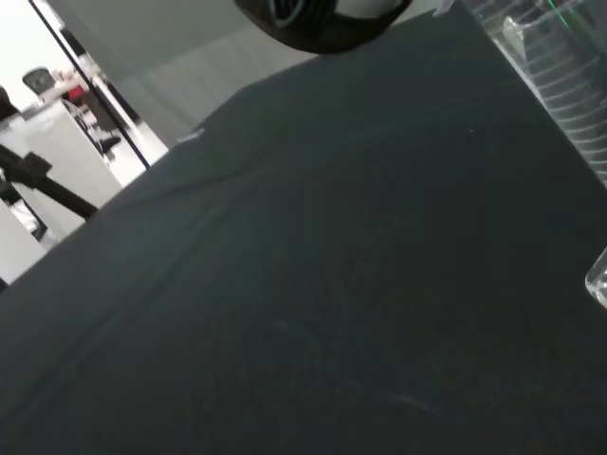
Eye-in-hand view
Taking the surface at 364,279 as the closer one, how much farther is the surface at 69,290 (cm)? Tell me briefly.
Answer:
I'd say 18.9cm.
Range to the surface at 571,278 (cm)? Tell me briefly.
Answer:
About 21.6cm.
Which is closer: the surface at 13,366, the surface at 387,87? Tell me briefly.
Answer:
The surface at 13,366 is closest.
